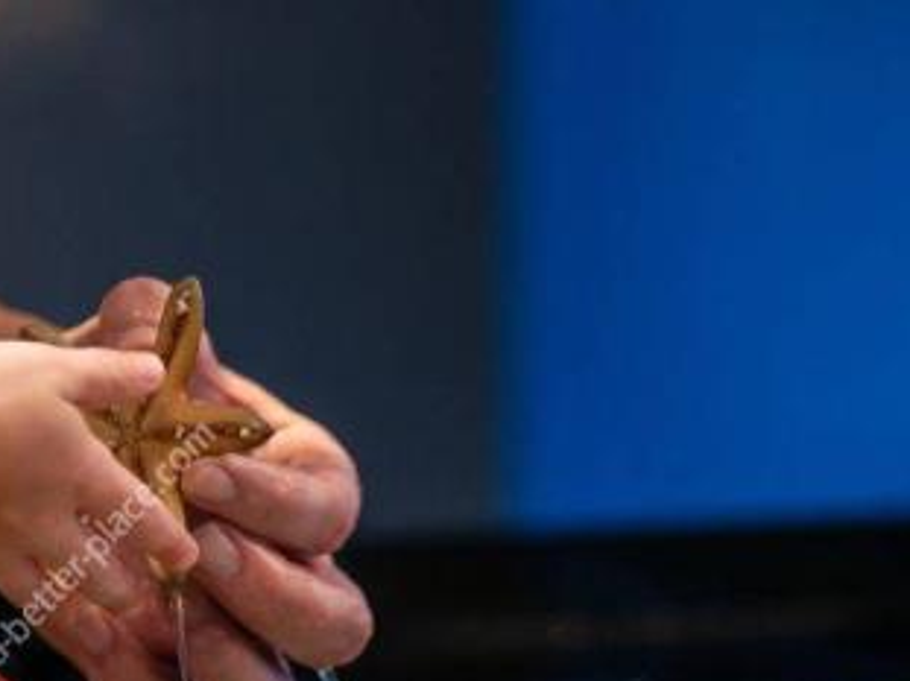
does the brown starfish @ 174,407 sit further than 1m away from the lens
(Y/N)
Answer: N
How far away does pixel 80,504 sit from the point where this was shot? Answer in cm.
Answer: ~78.8cm
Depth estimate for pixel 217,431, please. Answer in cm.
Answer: ~86.2cm
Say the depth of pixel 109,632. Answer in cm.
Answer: ~88.8cm
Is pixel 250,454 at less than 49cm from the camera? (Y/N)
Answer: N
